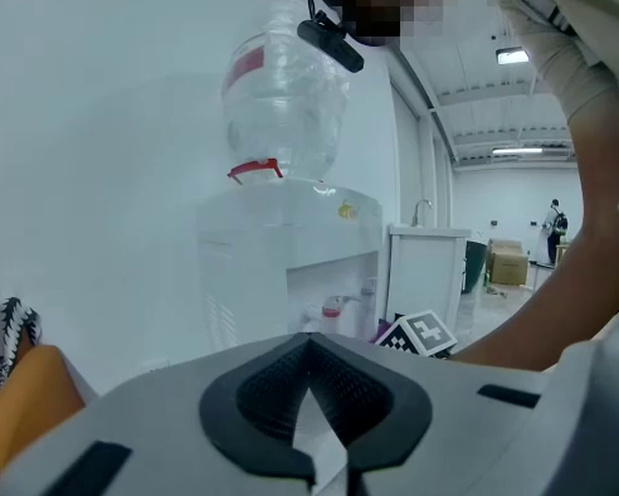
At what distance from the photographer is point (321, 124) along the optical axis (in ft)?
0.900

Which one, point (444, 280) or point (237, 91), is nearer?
point (237, 91)

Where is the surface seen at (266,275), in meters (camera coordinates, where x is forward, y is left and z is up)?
(0.193, 0.045, -0.028)

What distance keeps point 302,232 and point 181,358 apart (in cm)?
48.3

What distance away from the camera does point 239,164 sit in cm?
28.9

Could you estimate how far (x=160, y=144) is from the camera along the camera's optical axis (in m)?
0.341

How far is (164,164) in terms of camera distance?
355 millimetres

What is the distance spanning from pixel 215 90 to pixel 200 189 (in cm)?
29.8

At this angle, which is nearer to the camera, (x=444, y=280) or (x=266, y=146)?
(x=266, y=146)

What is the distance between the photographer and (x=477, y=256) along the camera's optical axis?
1.686 metres

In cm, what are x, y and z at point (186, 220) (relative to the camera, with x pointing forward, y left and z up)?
(40.1, 29.2, 6.2)

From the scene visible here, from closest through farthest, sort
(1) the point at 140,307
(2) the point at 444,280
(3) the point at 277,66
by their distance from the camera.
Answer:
1. (3) the point at 277,66
2. (1) the point at 140,307
3. (2) the point at 444,280

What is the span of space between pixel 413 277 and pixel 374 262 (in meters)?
0.875

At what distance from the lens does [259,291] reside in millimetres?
203

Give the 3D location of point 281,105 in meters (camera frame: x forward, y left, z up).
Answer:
(0.245, 0.043, 0.219)

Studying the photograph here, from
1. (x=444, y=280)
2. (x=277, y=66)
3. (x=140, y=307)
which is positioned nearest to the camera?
(x=277, y=66)

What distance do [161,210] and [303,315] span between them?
0.388m

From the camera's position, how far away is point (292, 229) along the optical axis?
0.646 ft

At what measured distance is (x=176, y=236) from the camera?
38.8 centimetres

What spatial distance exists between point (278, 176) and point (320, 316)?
21.7cm

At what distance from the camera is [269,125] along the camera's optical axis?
0.255 meters

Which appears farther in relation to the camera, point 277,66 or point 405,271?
point 405,271

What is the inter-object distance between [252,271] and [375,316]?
0.883 feet
